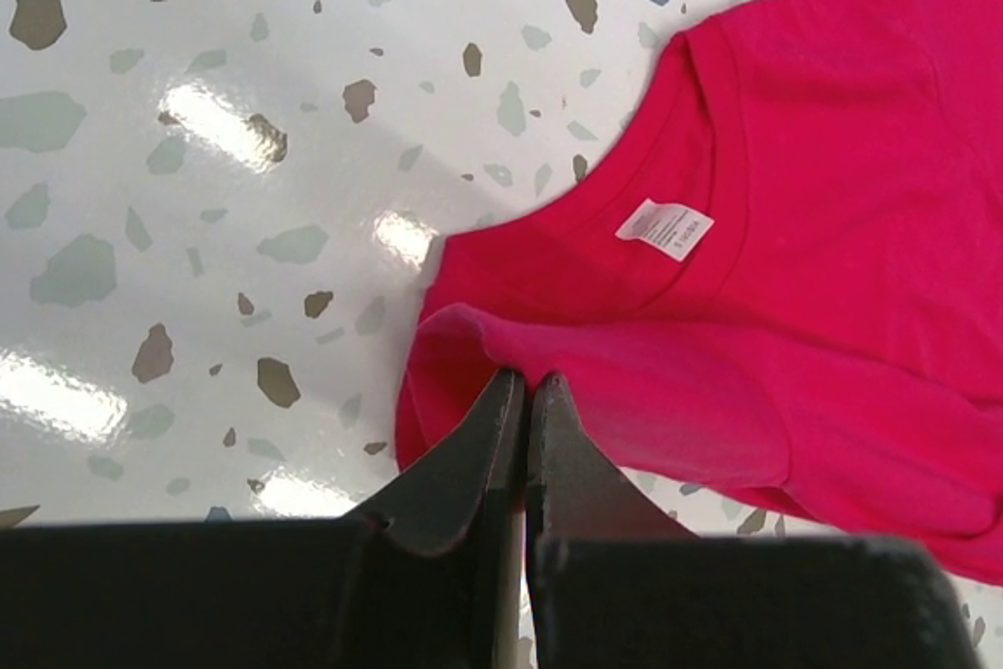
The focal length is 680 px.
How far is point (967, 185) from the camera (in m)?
0.406
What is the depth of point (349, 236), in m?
0.265
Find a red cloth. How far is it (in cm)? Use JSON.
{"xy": [876, 352], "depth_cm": 38.2}
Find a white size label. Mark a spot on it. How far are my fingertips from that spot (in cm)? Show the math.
Where the fingertips would meet: pixel (530, 384), depth: about 14.8 cm
White size label: pixel (671, 227), depth: about 31.7 cm
Ahead = object depth - fingertip depth = 31.7 - 14.8 = 16.9 cm
Right of the fingertips: about 5.6 cm
Down from the fingertips: about -4.5 cm
Distance = sqrt(ahead^2 + right^2 + down^2) = sqrt(16.9^2 + 5.6^2 + (-4.5)^2) = 18.4 cm
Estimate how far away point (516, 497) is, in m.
0.088
